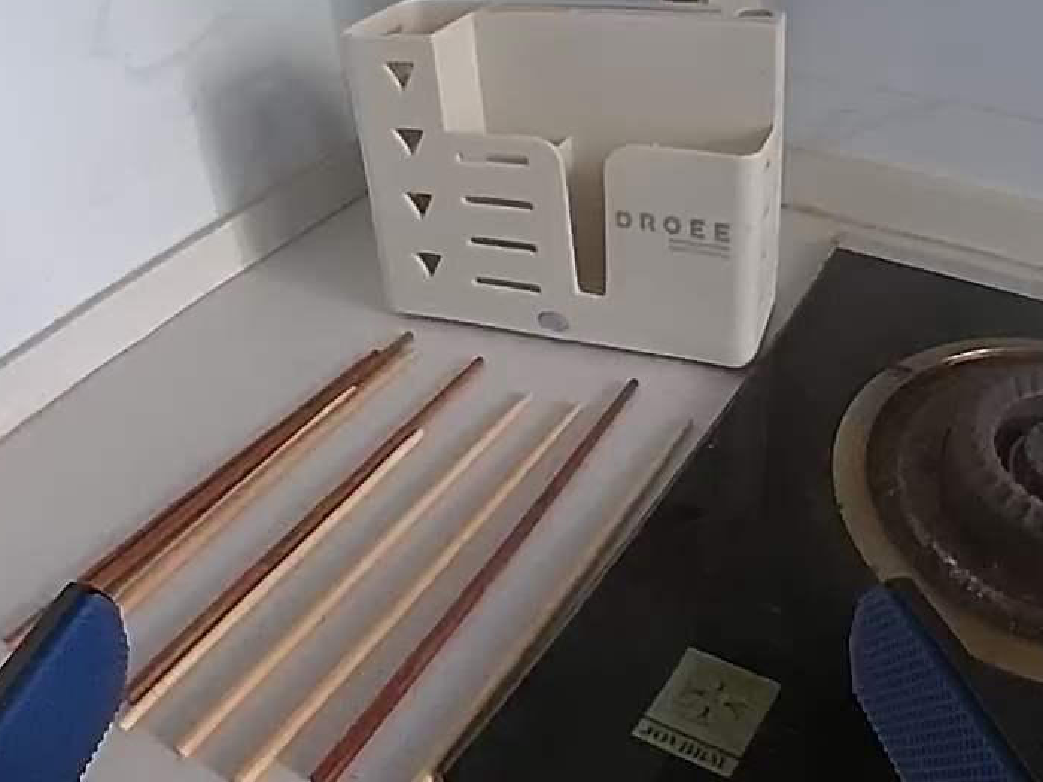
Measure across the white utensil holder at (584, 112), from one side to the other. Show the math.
Real size ≈ 16.2 cm
Edge pixels: (555, 334), (566, 7)
Apparent size = √((566 − 555)² + (334 − 7)²) = 327 px
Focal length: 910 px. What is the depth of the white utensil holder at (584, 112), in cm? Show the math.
Distance from the camera = focal length × real size / apparent size = 910 × 16.2 / 327 = 45.1 cm
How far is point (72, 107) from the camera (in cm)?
43.3
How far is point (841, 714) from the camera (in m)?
0.28
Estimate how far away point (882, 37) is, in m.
0.49
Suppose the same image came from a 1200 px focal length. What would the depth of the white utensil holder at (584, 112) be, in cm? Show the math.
Distance from the camera = focal length × real size / apparent size = 1200 × 16.2 / 327 = 59.4 cm
